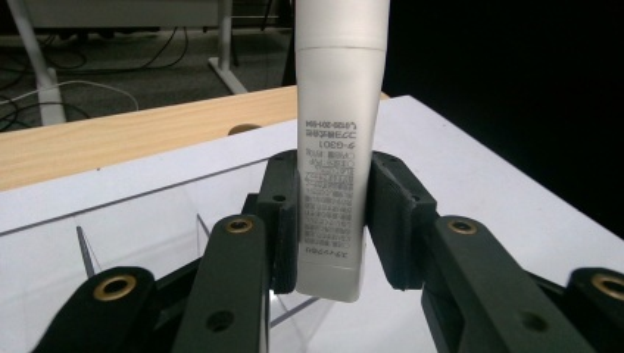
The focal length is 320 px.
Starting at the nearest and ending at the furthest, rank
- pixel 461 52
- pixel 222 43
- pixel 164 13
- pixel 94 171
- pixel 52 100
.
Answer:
pixel 94 171, pixel 461 52, pixel 52 100, pixel 164 13, pixel 222 43

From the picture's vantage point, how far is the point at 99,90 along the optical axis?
134.7 cm

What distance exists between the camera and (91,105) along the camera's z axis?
127.2cm

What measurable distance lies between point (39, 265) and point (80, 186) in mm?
150

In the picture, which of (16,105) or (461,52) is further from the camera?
(16,105)

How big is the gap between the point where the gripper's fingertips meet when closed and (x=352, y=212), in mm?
20

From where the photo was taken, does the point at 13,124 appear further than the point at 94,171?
Yes

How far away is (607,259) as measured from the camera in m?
0.298

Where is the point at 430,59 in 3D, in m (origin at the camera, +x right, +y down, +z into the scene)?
(0.277, -0.275, 0.745)

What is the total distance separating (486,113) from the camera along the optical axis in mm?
632

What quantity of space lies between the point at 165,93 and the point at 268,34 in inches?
40.09

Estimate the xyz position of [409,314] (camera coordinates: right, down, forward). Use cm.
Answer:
(6.7, 9.4, 21.7)

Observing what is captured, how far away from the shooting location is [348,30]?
0.075m

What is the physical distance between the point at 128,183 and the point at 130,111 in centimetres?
124.7

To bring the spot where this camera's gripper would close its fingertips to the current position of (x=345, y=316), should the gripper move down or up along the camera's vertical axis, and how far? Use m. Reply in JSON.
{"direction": "down", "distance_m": 0.089}

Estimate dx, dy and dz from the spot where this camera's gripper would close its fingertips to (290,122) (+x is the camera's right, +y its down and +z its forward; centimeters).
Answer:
(-3.3, -6.0, 23.4)

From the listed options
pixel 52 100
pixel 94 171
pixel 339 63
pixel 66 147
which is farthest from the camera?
pixel 52 100

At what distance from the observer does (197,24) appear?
1474 millimetres

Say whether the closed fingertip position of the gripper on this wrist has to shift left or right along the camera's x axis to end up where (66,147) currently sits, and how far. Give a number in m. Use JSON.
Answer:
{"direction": "left", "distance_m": 0.230}

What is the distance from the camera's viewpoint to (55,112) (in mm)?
1169

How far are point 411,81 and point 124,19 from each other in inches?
47.45

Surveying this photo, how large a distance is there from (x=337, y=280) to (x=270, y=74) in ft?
5.895

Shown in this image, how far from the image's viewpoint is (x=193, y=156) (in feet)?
0.920

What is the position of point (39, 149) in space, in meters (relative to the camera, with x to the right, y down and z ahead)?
(-0.238, -0.024, 0.276)

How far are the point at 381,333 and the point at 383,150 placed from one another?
0.196 meters

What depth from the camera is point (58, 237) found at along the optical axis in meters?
0.107

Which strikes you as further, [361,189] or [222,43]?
[222,43]
